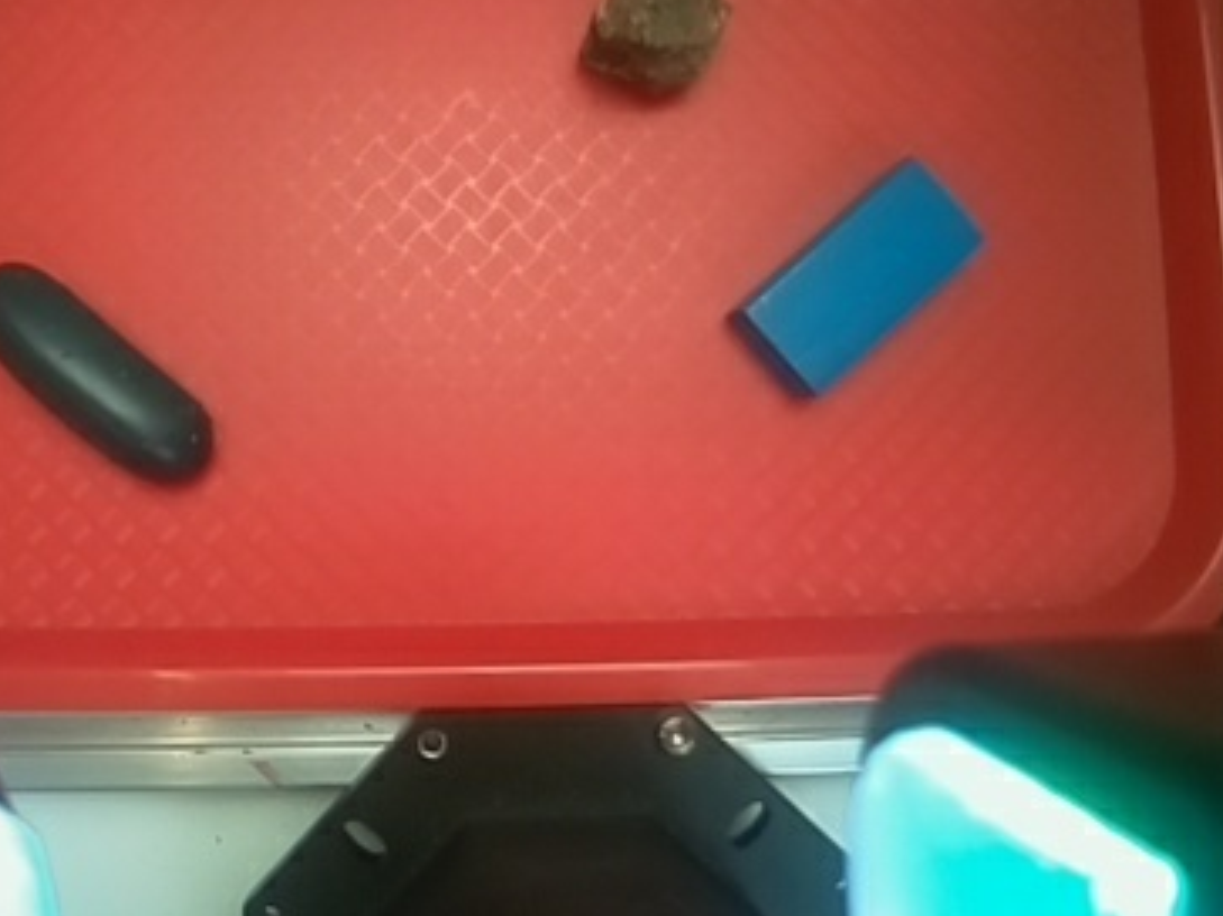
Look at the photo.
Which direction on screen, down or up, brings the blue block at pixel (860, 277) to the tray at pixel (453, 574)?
down
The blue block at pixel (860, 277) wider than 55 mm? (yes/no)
no
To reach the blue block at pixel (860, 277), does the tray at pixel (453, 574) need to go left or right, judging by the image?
right
